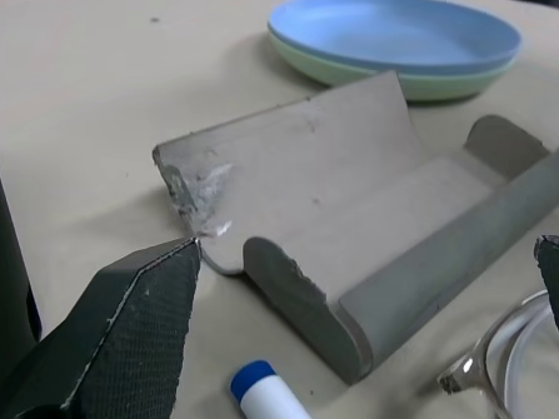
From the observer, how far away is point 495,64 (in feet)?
1.010

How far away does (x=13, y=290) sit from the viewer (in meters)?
0.135

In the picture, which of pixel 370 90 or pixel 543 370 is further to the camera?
pixel 370 90

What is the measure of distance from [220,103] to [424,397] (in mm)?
221

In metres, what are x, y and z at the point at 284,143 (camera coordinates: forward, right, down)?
(0.224, 0.002, -0.030)

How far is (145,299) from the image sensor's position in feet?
0.253

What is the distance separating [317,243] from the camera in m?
0.196

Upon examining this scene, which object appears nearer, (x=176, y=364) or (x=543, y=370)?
(x=176, y=364)

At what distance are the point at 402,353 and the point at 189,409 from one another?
0.229 ft

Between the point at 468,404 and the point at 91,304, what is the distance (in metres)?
0.122

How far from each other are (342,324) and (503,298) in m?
0.081

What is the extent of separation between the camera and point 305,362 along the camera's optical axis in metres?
0.159

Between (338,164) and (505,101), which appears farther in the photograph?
(505,101)

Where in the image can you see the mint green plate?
(427, 84)

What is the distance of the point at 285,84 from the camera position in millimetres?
339

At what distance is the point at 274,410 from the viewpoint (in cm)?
13.3

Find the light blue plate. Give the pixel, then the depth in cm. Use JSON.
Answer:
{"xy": [395, 28], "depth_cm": 43.3}

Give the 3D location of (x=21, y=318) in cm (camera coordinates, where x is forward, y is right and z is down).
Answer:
(14.1, -7.0, 3.0)

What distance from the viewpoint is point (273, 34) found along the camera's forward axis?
332 millimetres
